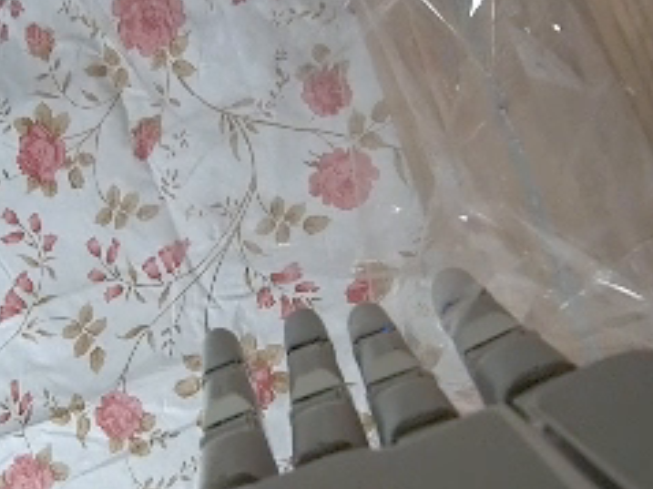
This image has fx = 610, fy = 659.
Guess how far the point at (495,121) is from the lens. A rough figure will do. ~32 cm
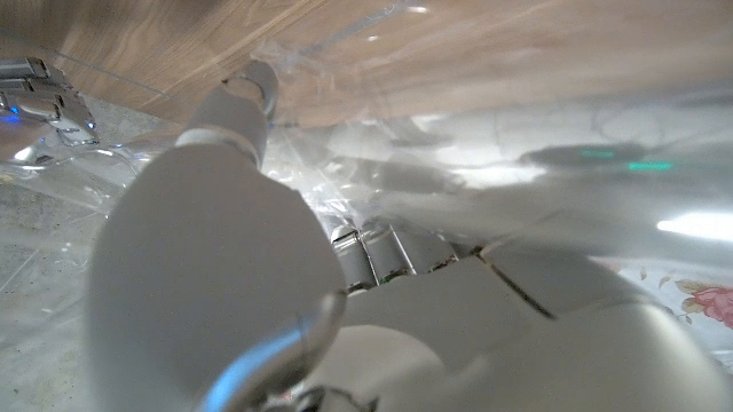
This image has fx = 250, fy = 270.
Guess how far the point at (184,16) is from the lens. A rough figure will do. ~42 cm
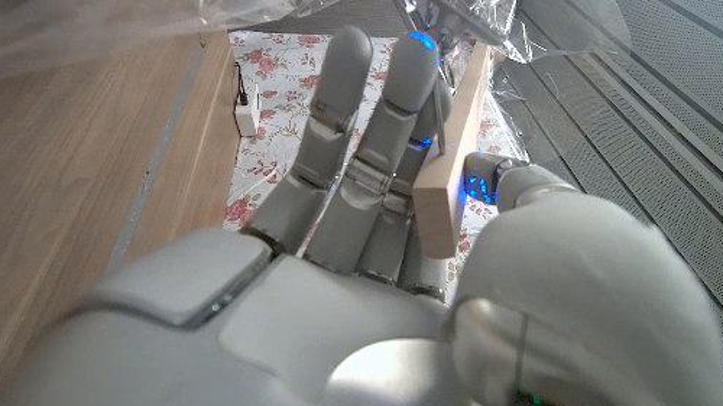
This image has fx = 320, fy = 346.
Guess how far the point at (138,324) is from the lens. A rough figure will do. ~6 cm
